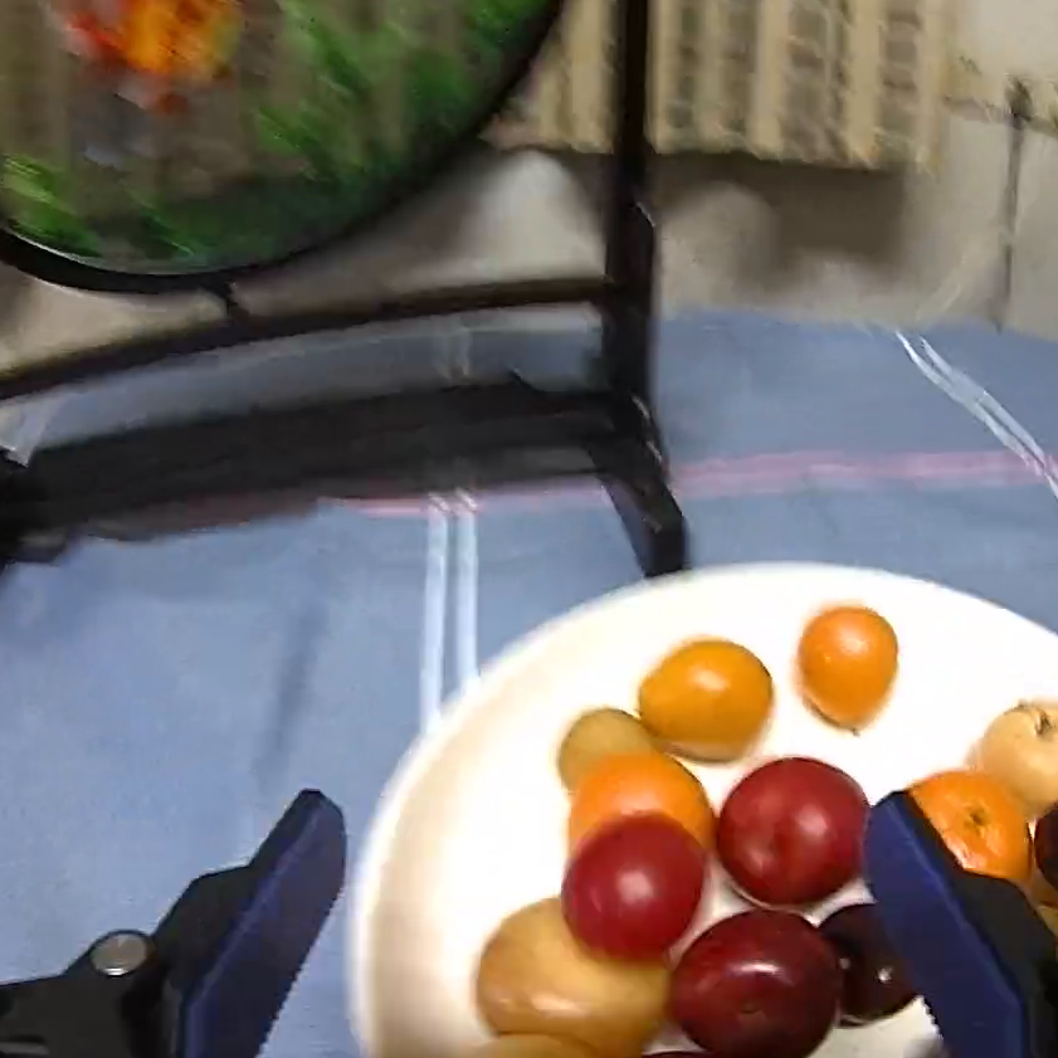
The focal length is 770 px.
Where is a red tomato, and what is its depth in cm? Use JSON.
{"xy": [633, 883], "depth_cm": 14.9}
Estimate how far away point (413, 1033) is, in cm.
14.8
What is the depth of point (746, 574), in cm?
26.7
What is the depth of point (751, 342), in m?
0.487
